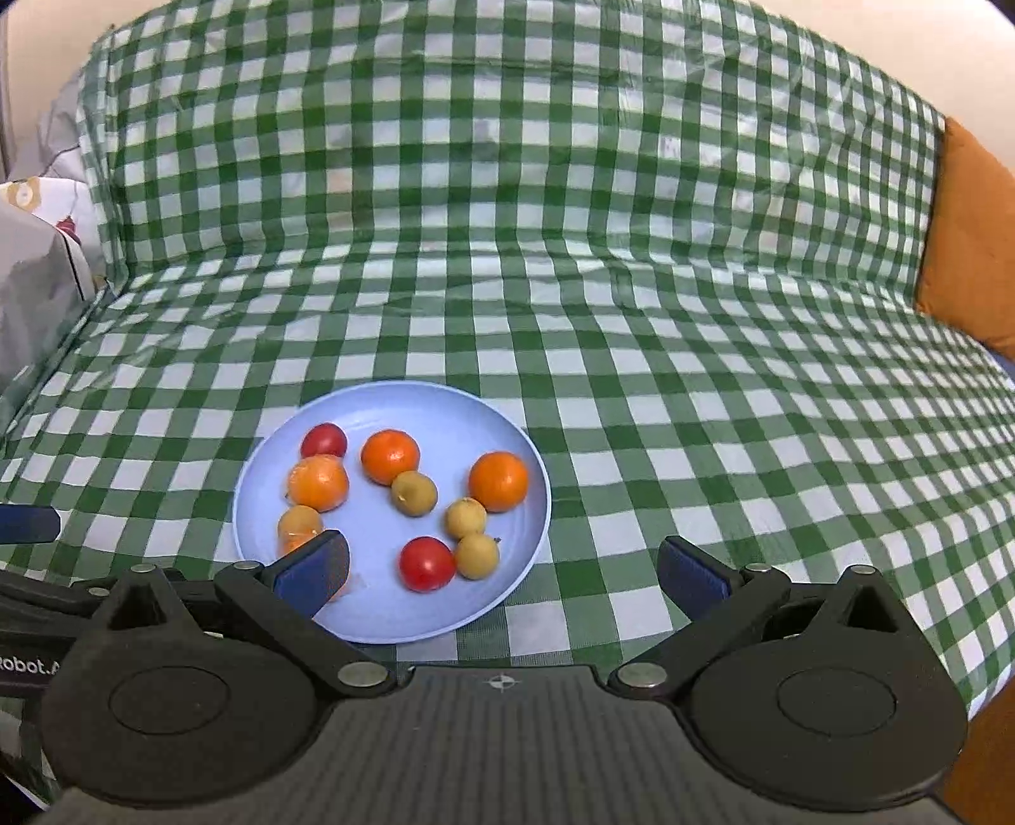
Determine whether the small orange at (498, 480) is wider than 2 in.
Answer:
no
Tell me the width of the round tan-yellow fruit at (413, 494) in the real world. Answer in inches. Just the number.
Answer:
1.2
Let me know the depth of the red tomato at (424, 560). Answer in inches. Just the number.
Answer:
9.9
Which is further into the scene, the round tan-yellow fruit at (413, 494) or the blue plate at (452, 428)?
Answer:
blue plate
